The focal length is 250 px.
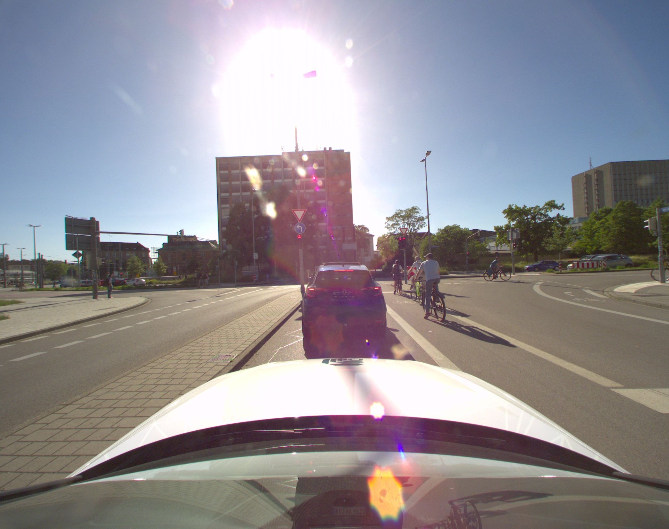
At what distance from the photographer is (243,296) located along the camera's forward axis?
14.0 m

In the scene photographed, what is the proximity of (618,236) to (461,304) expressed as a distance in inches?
2357

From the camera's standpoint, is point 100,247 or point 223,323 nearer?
point 223,323

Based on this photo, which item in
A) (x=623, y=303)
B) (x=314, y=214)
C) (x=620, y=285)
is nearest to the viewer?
(x=623, y=303)

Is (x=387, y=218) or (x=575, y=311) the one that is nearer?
(x=575, y=311)

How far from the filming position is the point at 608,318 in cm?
652

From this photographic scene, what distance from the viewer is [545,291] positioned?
38.9 feet

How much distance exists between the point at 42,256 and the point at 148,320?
7326 centimetres

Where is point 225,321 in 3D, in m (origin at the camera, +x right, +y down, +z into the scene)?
(-3.22, 1.65, 7.12)

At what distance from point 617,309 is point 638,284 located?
6.92 m

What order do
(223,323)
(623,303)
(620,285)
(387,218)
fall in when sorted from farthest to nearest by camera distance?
1. (387,218)
2. (620,285)
3. (623,303)
4. (223,323)

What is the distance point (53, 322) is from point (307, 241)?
46.5 m

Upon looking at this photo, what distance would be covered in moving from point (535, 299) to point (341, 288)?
915 centimetres

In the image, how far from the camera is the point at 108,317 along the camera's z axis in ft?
30.7

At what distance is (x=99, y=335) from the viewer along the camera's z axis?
6.42 metres

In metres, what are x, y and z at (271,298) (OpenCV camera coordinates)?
(-3.21, 1.68, 11.84)

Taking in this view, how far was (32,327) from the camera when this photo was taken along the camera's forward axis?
7933mm

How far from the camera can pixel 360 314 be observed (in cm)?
499

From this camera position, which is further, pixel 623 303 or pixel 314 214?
pixel 314 214

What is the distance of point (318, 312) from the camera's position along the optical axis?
4914mm

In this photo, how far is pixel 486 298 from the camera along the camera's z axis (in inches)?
403

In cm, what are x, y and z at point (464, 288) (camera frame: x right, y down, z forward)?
(713, 141, 1422)

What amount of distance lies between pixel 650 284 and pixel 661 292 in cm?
295
